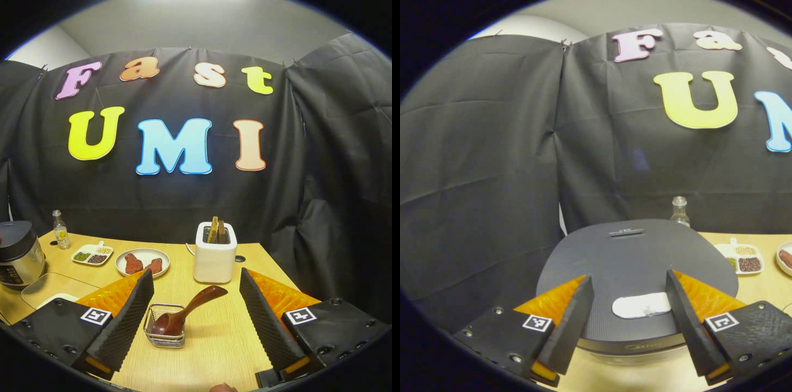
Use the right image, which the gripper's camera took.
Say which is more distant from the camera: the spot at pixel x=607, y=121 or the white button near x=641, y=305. the spot at pixel x=607, y=121
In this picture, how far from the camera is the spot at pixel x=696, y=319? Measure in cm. around 6.4 cm
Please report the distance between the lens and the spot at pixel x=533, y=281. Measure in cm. around 74.4 cm
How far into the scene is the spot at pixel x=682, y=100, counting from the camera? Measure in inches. around 21.1 in
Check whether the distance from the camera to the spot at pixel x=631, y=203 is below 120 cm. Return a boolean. true
